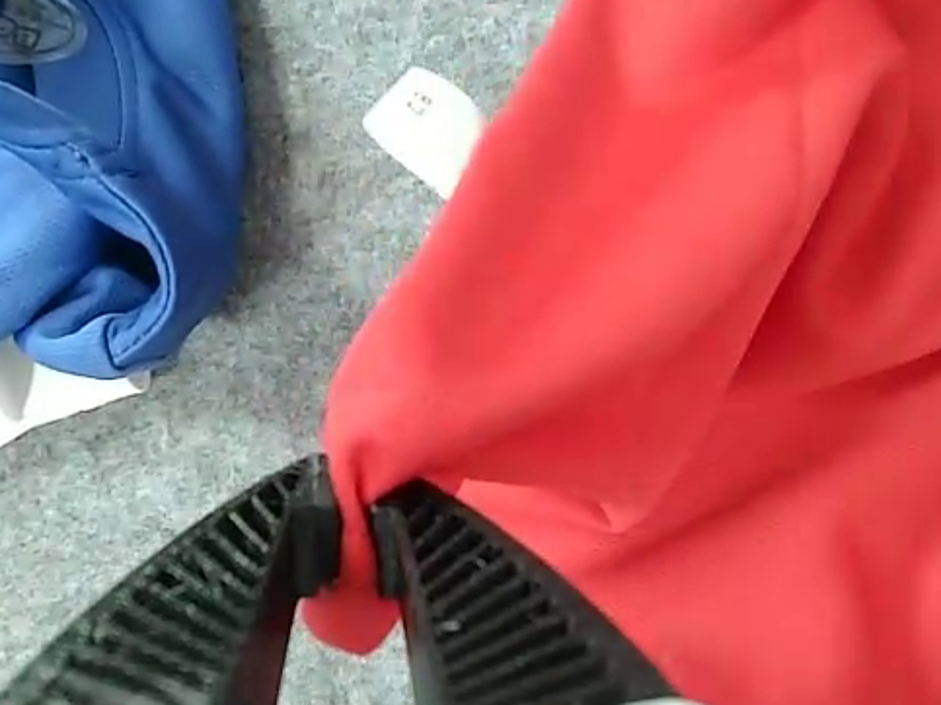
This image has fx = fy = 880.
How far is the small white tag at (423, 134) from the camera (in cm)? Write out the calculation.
Actual size ≈ 2.2 cm
Edges: (401, 162), (460, 90)
Size in the image = √((460 - 401)² + (162 - 90)²) = 93 px
Depth = focal length · actual size / size in the image = 880 · 2.2 / 93 = 20.8 cm
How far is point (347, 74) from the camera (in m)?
0.22
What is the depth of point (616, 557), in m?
0.18
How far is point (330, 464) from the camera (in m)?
0.13
